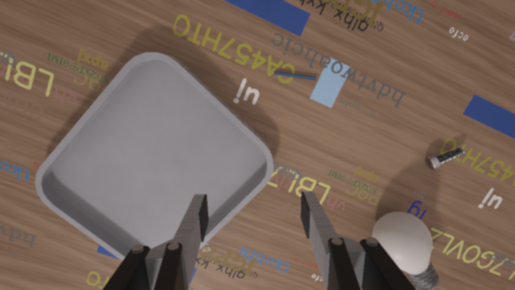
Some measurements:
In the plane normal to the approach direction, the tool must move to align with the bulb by 0.134 metres right and 0.072 metres down.
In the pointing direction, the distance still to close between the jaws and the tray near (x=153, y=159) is 0.101 metres.
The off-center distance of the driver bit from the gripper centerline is 0.037 metres right.
